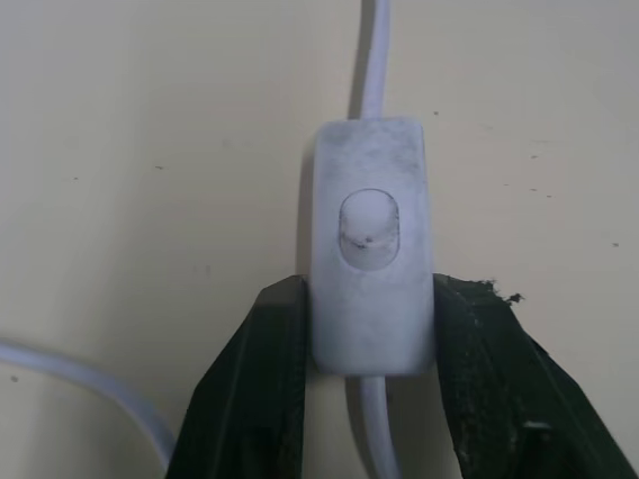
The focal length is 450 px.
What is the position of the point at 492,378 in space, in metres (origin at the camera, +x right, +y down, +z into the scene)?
(0.025, 0.021, 0.064)

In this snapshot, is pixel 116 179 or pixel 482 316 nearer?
pixel 482 316

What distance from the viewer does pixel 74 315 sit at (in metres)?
0.10

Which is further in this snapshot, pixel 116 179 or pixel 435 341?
pixel 116 179

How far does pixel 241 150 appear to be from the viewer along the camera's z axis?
112 millimetres

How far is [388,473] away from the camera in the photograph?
0.266 feet

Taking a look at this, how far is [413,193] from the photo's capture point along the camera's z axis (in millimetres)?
92

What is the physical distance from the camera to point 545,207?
0.10 m

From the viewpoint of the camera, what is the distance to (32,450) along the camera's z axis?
9.4cm

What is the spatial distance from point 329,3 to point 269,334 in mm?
100

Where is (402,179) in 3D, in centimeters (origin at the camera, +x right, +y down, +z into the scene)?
(1.7, -1.3, 9.4)

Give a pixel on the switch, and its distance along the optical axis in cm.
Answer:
(370,247), 8.9 cm

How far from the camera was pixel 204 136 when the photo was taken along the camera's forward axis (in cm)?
11.6

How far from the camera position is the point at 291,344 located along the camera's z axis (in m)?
0.07

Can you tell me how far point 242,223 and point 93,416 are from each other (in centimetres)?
5.3

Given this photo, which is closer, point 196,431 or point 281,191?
point 196,431
